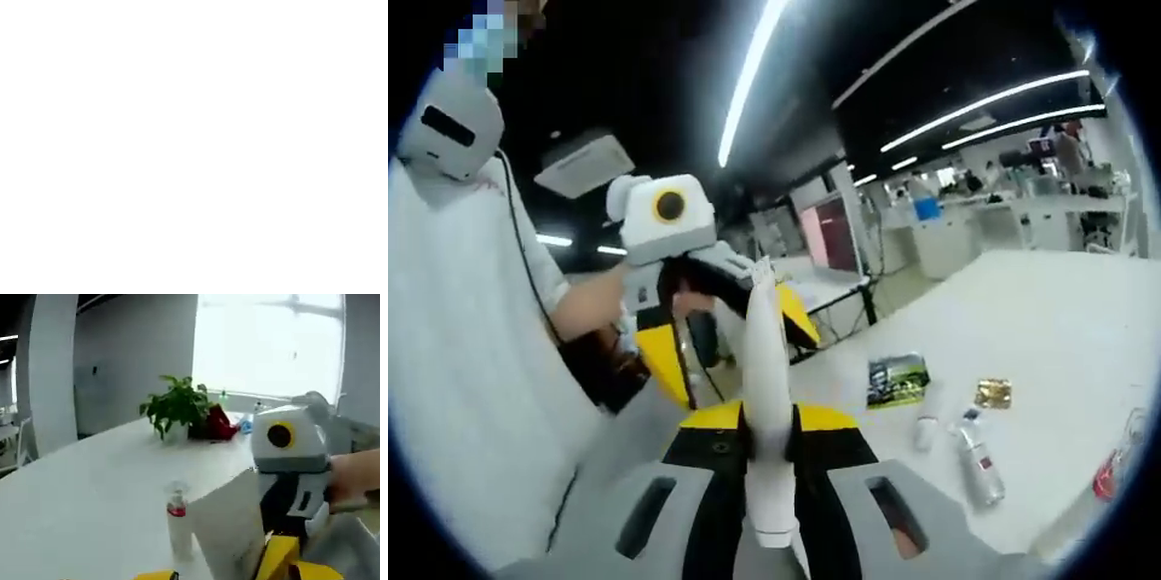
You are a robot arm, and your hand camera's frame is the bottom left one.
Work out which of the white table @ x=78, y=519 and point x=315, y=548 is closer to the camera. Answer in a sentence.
It's point x=315, y=548.
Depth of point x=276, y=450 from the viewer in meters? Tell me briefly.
Somewhere near 0.19 m.
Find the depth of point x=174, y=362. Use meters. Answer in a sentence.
The camera is 2.67 m from point x=174, y=362.
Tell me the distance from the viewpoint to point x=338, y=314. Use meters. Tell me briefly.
About 1.67 m.
